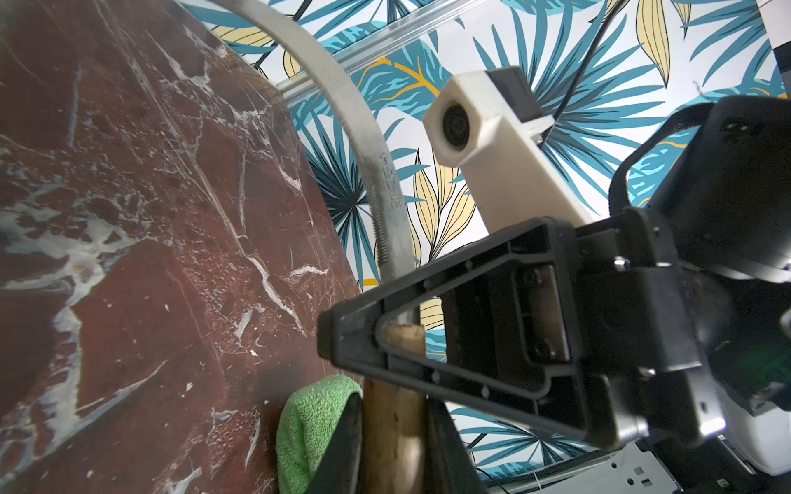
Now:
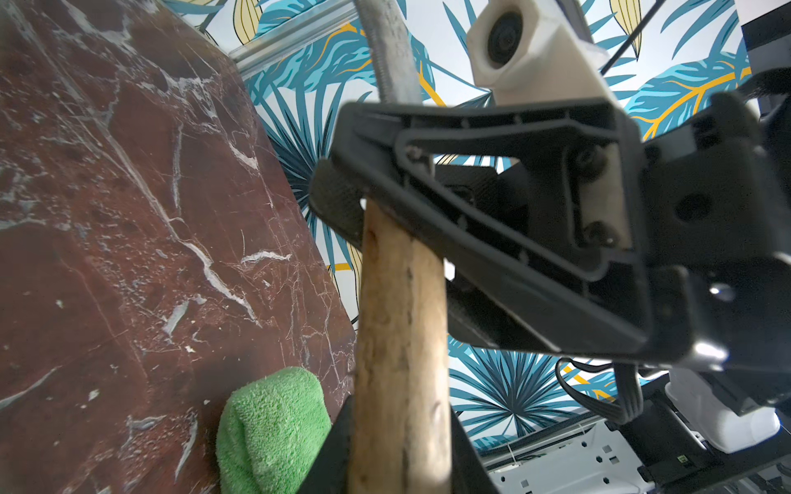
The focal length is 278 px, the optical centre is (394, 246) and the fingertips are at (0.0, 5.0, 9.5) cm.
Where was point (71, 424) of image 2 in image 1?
[175, 409]
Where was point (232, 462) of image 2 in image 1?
[290, 458]
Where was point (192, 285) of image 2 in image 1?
[254, 295]
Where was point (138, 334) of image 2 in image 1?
[217, 336]
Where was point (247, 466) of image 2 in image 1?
[304, 463]
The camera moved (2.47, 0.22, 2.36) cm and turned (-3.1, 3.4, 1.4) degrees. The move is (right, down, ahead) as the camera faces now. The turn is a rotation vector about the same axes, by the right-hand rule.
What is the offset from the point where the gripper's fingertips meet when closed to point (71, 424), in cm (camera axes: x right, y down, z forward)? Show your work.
Match in image 1: (175, 409)
Lens distortion: small
With the camera's turn undone = (175, 409) rotated by (3.1, -3.4, -1.4) degrees = (158, 402)
Disparity in x = 158 − 71 = 87 px
Pixels from centre = 158 − 394 = -236 px
Depth = (focal length × move right − pixels from centre × move ahead) / disparity = (278 × 2.47 − (-236) × 2.36) / 87 = (686.66 − (-556.96)) / 87 = 1243.62 / 87 = 14.3 cm
Right of the camera ≈ -16.8 cm
Down from the camera ≈ 8.6 cm
Offset = (right, down, depth) − fingertips = (-16.8, 8.6, 14.3) − (0.0, 5.0, 9.5) = (-16.8, 3.6, 4.8) cm
Between the fingers? no
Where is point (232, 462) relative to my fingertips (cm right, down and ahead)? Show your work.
Match in image 1: (290, 458)
Lens distortion: small
With the camera's turn undone = (290, 458) rotated by (3.1, -3.4, -1.4) degrees = (280, 442)
Disparity in x = 280 − 232 = 48 px
Pixels from centre = 280 − 394 = -114 px
Depth = (focal length × move right − pixels from centre × move ahead) / disparity = (278 × 2.47 − (-114) × 2.36) / 48 = (686.66 − (-269.04)) / 48 = 955.7 / 48 = 19.9 cm
Right of the camera ≈ -11.7 cm
Down from the camera ≈ 14.6 cm
Offset = (right, down, depth) − fingertips = (-11.7, 14.6, 19.9) − (0.0, 5.0, 9.5) = (-11.7, 9.6, 10.4) cm
Between the fingers? no
